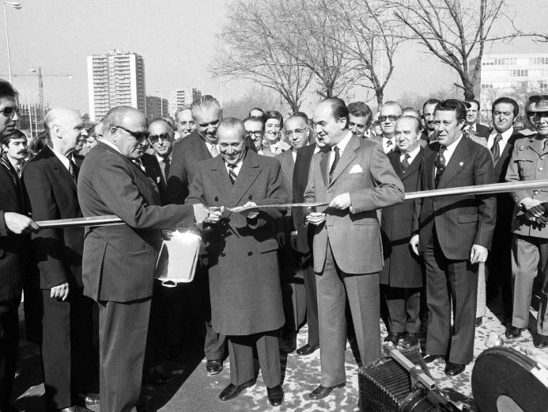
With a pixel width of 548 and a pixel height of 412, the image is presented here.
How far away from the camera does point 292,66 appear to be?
60.8 feet

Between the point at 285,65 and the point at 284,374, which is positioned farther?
the point at 285,65

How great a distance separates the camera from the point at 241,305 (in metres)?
3.88

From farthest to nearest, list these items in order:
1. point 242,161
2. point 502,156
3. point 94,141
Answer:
point 94,141, point 502,156, point 242,161

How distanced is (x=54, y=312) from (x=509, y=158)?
5.23 meters

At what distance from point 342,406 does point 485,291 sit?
303 centimetres

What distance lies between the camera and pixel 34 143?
5284 mm

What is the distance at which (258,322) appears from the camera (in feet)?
12.8

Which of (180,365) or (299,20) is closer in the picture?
(180,365)

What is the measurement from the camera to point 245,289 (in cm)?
388

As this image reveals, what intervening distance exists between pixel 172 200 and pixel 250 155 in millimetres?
1247

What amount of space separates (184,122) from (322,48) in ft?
35.3

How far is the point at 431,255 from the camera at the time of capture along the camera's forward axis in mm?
4490

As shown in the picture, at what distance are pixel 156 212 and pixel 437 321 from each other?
281 centimetres

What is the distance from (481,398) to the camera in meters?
2.40

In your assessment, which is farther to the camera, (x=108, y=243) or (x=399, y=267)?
(x=399, y=267)

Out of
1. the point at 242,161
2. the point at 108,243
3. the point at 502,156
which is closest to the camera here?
the point at 108,243

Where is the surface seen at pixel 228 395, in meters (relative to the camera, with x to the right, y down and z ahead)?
(-0.38, 1.60, 4.01)

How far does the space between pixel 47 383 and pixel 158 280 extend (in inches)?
56.8

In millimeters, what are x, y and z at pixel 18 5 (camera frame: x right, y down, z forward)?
(-16646, -13013, 30541)

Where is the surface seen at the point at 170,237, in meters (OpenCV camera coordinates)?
(-0.80, 0.24, 3.63)

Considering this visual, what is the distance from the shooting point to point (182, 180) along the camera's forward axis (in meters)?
4.87

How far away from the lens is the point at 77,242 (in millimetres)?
3947
